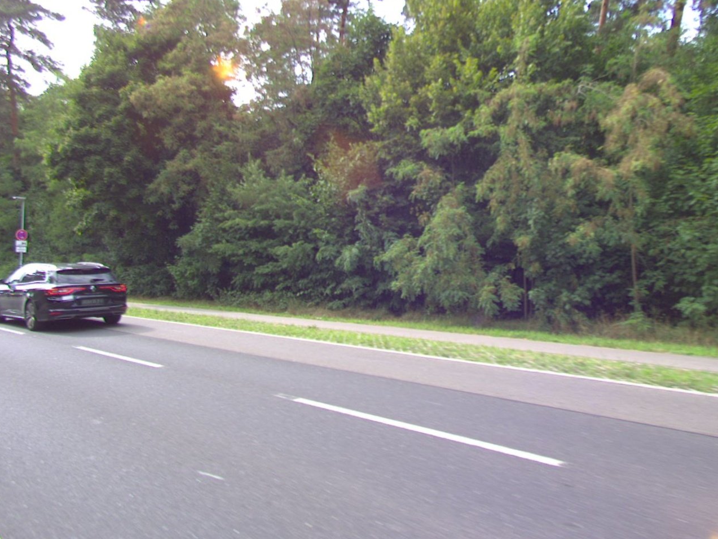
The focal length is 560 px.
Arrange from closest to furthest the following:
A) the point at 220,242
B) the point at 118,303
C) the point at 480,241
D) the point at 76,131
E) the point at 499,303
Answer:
the point at 118,303, the point at 499,303, the point at 480,241, the point at 220,242, the point at 76,131

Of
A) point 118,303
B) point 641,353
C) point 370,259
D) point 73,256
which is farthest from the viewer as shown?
point 73,256

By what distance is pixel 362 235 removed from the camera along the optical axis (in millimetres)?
18954

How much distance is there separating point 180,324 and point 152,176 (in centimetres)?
1699

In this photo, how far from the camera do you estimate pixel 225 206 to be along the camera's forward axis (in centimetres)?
2298

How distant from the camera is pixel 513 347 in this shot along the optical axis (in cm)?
1030

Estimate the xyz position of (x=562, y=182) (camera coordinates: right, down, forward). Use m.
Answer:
(5.10, -2.13, 13.68)

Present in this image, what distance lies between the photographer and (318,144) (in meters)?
24.2

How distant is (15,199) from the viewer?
148 ft

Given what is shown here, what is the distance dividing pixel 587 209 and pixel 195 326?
11.1m

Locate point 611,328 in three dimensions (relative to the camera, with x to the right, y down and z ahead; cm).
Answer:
(584, 132, 1262)

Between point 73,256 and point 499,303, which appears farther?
point 73,256

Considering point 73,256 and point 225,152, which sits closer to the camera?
point 225,152

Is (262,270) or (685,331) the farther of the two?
(262,270)

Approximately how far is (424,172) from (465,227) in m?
3.25

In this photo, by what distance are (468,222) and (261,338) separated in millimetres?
5832

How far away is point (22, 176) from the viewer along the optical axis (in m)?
45.4

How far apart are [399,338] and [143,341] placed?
4.95 metres

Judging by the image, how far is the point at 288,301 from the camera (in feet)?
68.0

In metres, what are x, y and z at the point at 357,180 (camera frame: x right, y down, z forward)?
(-0.03, -2.93, 19.09)

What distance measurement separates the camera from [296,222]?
19.8m

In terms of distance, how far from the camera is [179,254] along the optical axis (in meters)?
29.4

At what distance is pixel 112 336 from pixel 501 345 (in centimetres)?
776
